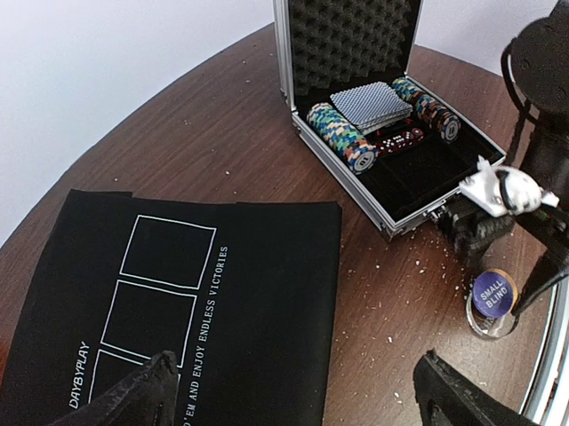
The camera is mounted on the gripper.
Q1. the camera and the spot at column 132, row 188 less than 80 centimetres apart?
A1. yes

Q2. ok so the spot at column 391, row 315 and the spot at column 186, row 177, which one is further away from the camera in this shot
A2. the spot at column 186, row 177

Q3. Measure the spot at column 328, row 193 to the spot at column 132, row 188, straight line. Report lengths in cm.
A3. 26.4 centimetres

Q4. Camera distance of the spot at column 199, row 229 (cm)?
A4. 30.8 centimetres

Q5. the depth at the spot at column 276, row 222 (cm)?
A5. 30.3 centimetres

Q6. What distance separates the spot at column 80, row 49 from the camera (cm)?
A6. 34.6 centimetres

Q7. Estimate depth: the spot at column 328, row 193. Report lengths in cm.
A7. 33.5 centimetres

